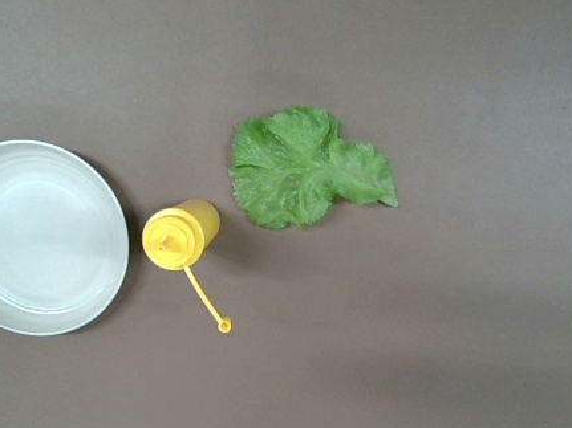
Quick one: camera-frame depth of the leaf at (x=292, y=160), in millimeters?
Roughly 496 millimeters.

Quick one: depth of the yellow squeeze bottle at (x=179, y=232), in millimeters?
Roughly 377 millimeters.

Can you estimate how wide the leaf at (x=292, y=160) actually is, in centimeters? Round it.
Best guess: 14 centimeters.

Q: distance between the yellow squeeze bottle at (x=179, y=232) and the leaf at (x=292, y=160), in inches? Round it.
My estimate is 7 inches.

